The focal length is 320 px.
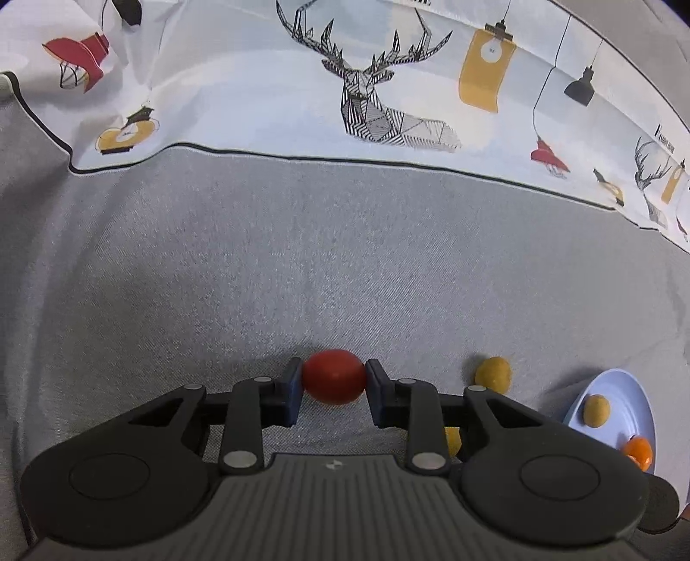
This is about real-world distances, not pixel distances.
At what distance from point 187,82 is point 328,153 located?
0.18m

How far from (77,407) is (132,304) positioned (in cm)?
7.6

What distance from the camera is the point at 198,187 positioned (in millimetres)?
206

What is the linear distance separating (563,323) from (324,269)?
0.719ft

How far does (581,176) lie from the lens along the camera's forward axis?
0.34 meters

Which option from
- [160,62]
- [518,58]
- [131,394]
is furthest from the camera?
[518,58]

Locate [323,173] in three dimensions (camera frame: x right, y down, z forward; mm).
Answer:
(-11, -91, 240)

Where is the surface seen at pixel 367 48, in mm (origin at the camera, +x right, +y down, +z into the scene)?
(33, -267, 281)

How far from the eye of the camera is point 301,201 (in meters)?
0.22

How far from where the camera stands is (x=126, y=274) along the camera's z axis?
0.17 meters

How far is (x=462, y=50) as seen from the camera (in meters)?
0.28

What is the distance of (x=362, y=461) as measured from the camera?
6.1 cm

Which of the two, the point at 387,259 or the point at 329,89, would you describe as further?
the point at 329,89

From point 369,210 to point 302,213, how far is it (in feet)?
0.17

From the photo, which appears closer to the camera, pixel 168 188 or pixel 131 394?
pixel 131 394

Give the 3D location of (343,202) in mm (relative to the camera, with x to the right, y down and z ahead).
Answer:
(5, -65, 232)

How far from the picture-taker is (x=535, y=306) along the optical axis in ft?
0.78

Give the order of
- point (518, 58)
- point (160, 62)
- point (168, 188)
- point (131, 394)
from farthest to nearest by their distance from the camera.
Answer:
1. point (518, 58)
2. point (160, 62)
3. point (168, 188)
4. point (131, 394)

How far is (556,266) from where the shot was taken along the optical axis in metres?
0.26

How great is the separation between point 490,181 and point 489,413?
270 millimetres

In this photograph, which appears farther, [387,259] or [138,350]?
[387,259]

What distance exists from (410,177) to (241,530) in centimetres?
26.8

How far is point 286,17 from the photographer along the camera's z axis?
0.24 meters
